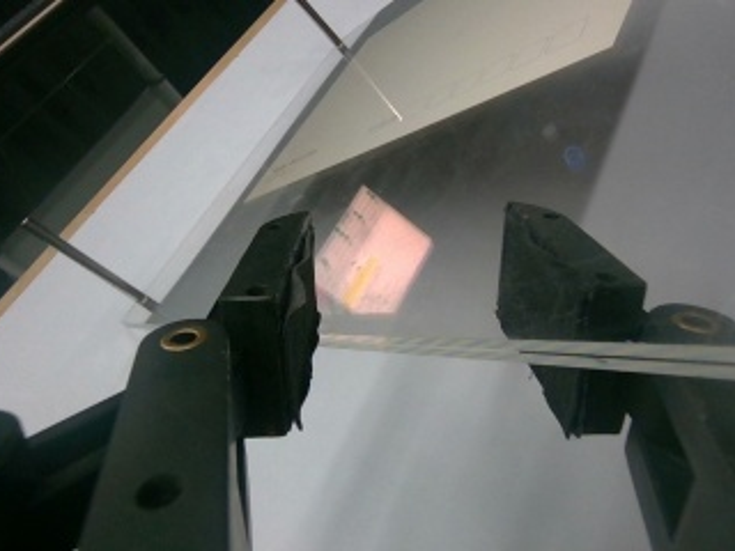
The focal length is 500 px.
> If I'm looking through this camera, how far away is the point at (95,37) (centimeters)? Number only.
154.0
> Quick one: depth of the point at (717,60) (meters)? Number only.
0.173
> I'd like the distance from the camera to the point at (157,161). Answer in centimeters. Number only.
40.1
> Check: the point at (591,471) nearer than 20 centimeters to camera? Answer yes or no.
yes
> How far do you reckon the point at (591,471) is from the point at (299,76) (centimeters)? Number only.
32.8
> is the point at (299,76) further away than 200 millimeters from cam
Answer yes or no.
yes
